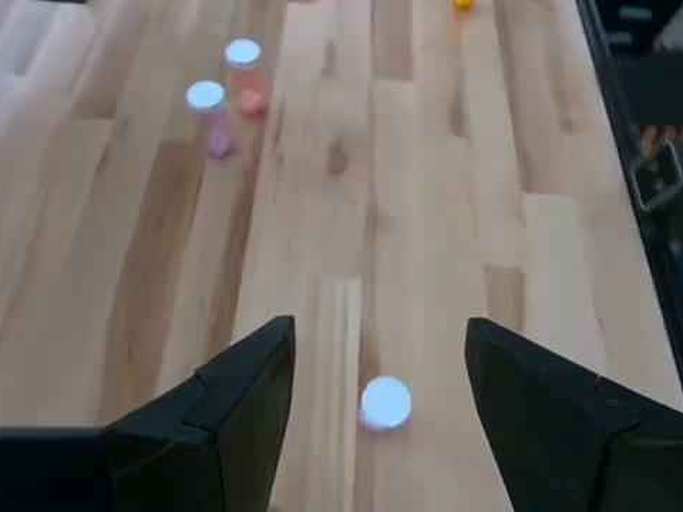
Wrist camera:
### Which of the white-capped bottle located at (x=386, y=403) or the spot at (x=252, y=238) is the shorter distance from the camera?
the white-capped bottle located at (x=386, y=403)

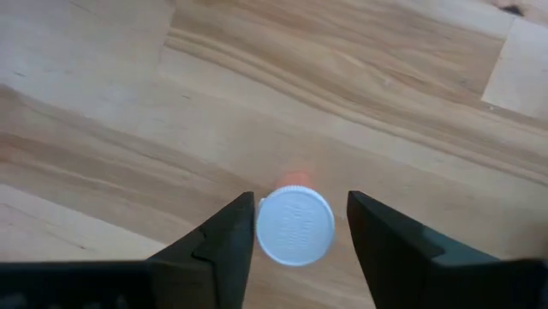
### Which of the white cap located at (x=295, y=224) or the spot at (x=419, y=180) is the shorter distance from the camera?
the white cap located at (x=295, y=224)

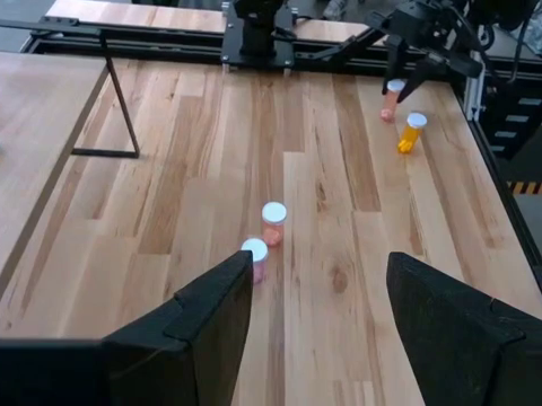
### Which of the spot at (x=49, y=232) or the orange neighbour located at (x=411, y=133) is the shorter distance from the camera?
the spot at (x=49, y=232)

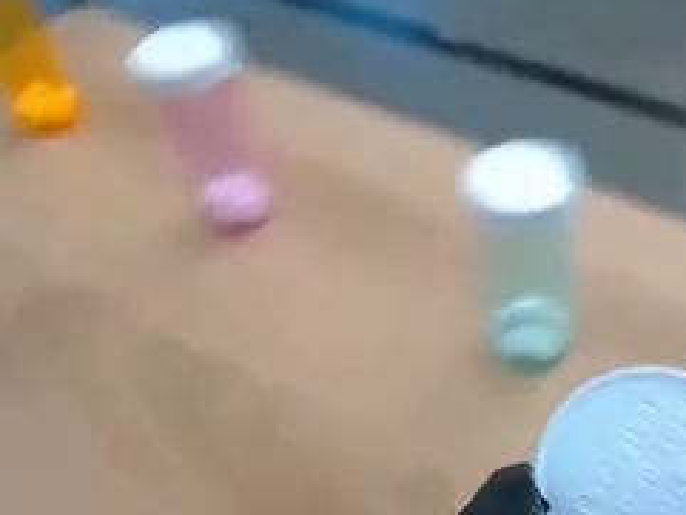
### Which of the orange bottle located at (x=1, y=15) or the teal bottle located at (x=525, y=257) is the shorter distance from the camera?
the teal bottle

